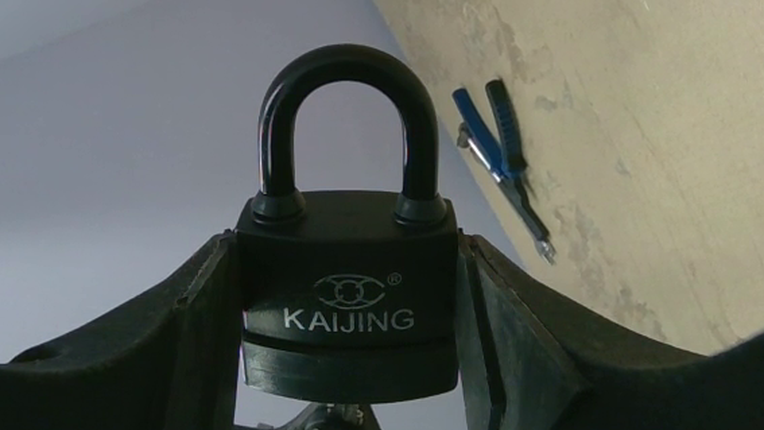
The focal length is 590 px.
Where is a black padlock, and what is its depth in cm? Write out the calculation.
Location: (348, 254)
Endpoints: (347, 45), (347, 402)
Span in the image = 402 - 45 = 357 px
True span ~ 8.7 cm
Depth = focal length * true span / span in the image = 590 * 8.7 / 357 = 14.4 cm
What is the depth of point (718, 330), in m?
0.430
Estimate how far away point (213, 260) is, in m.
0.118
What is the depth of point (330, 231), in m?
0.135
